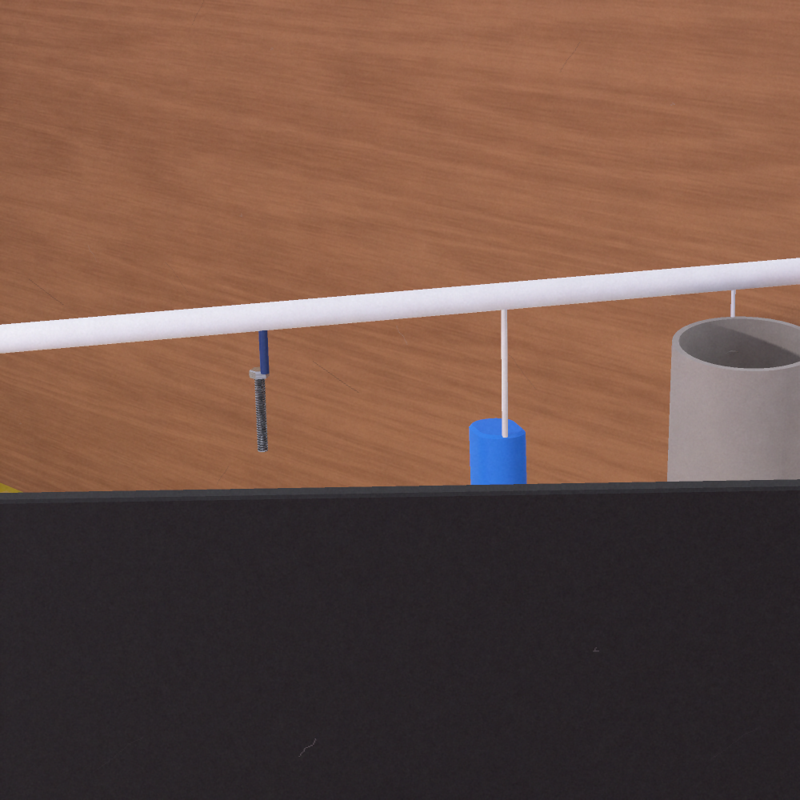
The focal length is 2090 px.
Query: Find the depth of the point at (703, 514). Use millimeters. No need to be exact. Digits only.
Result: 641
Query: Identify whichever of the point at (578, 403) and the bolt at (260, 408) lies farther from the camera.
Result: point at (578, 403)
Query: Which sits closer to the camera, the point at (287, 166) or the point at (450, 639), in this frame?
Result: point at (450, 639)
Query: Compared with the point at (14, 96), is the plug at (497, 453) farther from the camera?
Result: No
